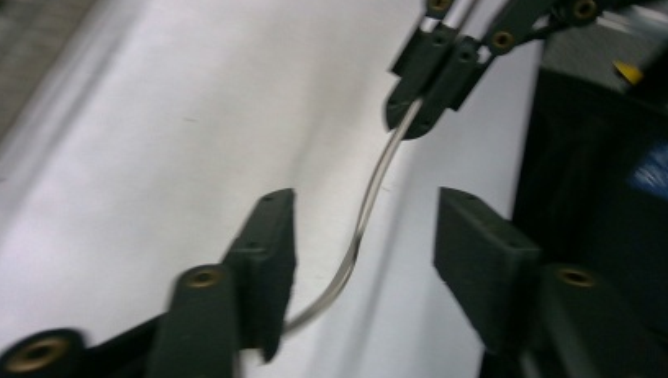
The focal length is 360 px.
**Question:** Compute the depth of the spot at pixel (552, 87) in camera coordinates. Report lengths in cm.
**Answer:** about 22.4 cm

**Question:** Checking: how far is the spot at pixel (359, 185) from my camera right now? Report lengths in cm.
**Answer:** about 19.6 cm

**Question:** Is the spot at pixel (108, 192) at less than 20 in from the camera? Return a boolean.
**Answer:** true

